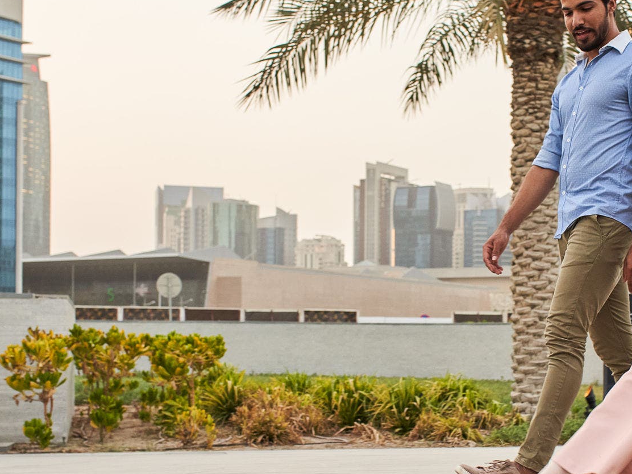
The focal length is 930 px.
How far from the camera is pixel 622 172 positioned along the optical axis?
10.3 ft

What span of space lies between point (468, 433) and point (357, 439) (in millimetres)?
941

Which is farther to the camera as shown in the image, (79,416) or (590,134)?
(79,416)

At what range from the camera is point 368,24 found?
1092 cm

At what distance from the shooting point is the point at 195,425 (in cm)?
763

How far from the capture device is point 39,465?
569cm

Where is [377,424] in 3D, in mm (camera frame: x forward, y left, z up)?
(8372, -554, -1707)

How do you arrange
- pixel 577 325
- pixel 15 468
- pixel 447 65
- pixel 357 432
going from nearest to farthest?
1. pixel 577 325
2. pixel 15 468
3. pixel 357 432
4. pixel 447 65

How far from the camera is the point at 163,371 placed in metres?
8.63

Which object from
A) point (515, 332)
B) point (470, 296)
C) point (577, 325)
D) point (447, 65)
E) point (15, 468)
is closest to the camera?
point (577, 325)

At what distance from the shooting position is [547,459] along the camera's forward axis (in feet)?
10.3

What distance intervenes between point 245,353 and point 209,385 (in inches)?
572

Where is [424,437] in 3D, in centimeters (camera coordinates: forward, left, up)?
(779, -92, -171)

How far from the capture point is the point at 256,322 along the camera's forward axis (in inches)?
959

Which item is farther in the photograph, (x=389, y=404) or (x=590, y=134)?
(x=389, y=404)

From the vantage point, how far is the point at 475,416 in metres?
8.57

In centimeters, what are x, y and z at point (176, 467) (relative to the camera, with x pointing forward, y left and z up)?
(527, 78, -130)

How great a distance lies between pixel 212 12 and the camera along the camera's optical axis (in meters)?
10.5

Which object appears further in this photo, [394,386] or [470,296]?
[470,296]

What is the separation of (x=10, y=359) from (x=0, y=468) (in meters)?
2.18

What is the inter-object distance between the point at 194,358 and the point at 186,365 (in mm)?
400

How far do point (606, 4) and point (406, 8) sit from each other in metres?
7.95

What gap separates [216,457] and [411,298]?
54.8m
